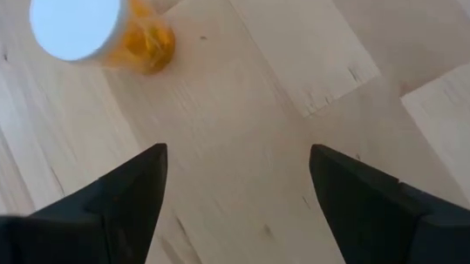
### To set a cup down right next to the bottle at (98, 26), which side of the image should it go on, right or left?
left

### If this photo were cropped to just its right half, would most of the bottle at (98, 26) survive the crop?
no

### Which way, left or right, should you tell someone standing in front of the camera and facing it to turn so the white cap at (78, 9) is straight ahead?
right

